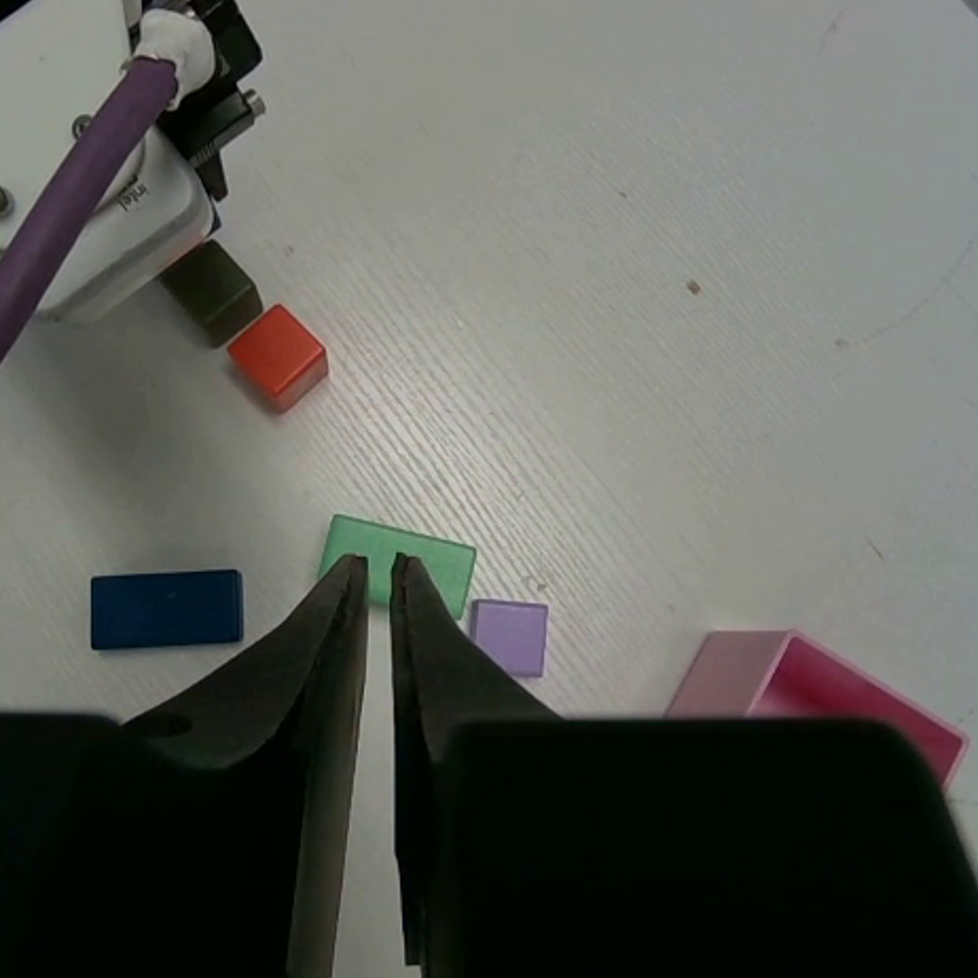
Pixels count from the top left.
Query: After mirroring the image horizontally, which of the two has the smaller x coordinate, the green brick located at (x=449, y=562) or the red block located at (x=276, y=350)?
Result: the green brick
Query: To tow the red block located at (x=276, y=350) farther from the green brick located at (x=449, y=562), which way should the robot drag it, right or left?
Result: left
Query: Swinging the camera right or left would put the pink tray located at (x=792, y=682) closer to the centre of view. Which is it?
Result: right
